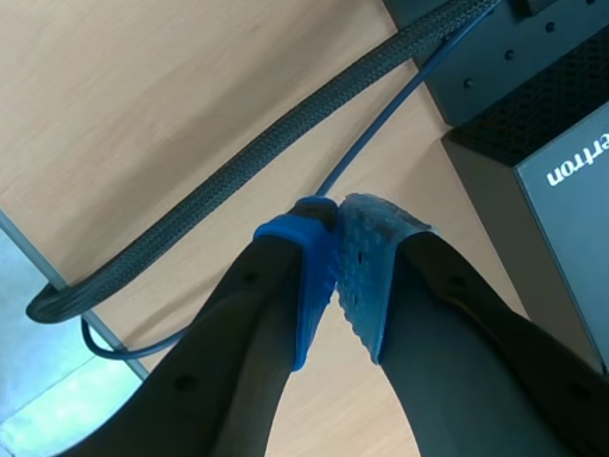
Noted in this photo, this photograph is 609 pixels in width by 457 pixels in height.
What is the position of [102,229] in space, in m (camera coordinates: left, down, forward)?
(0.113, 0.001, 0.305)

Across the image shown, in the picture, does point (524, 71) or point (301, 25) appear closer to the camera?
point (301, 25)

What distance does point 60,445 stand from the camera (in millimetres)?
1146

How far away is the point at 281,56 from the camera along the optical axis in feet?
0.978

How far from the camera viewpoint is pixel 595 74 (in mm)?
296

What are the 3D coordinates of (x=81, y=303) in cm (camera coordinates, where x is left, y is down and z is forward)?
(12.1, 4.1, 29.7)

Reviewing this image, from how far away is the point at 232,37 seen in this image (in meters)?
0.288

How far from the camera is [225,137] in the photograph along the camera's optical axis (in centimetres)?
30.5

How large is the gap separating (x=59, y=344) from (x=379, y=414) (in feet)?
2.855

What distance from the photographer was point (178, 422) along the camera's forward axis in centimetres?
6.4

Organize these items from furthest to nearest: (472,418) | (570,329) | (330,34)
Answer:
(570,329) → (330,34) → (472,418)

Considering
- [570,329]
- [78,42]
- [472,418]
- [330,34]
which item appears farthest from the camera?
[570,329]

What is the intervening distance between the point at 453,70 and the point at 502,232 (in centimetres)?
10.3

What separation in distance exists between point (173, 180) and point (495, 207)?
7.35 inches

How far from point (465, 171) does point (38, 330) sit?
38.43 inches

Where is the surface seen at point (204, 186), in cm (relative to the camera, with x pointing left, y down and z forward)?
(5.2, -2.2, 28.4)

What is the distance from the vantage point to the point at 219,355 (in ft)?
0.244

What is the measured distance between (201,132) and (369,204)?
0.649ft

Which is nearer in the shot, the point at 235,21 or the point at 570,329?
the point at 235,21

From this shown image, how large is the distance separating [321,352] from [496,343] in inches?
11.74

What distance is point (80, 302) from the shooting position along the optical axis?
0.297m

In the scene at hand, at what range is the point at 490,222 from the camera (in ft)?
1.146

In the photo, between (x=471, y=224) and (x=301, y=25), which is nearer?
(x=301, y=25)
